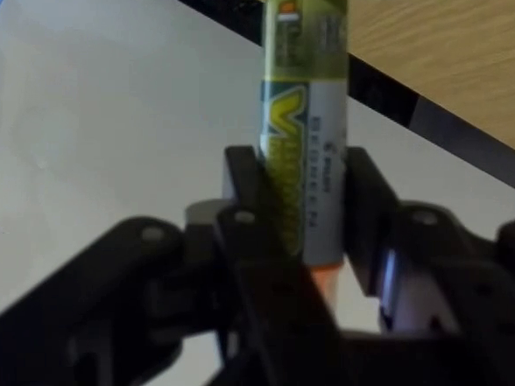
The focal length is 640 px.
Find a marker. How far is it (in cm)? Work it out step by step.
Position in the image: (303, 139)
Endpoints: (264, 66), (346, 68)
Apparent span = √((346 - 264)² + (68 - 66)²) = 82 px
True span ≈ 2.0 cm
Distance from the camera = focal length × true span / apparent span = 640 × 2.0 / 82 = 15.6 cm
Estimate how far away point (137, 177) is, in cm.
66.0
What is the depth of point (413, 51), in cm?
46.4
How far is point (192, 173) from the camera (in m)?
0.692
